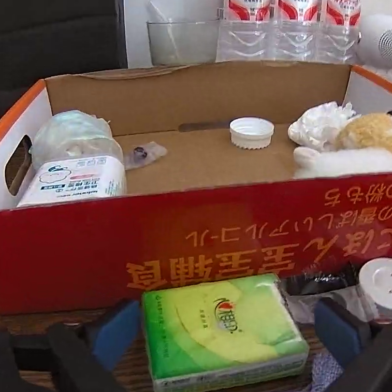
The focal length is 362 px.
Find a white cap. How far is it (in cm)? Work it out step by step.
Location: (252, 132)
Opposite edges: (230, 133), (273, 133)
Span in pixels = 273 - 230 = 43 px
True span ≈ 3.9 cm
Distance = focal length * true span / span in pixels = 362 * 3.9 / 43 = 32.8 cm
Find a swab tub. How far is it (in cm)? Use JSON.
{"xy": [74, 180], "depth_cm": 19.7}
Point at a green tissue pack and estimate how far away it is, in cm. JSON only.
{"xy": [224, 340], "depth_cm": 14.4}
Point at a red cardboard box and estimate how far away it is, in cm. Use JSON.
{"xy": [209, 229], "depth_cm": 15.8}
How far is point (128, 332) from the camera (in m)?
0.123
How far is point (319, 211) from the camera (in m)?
0.165
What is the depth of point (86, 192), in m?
0.187
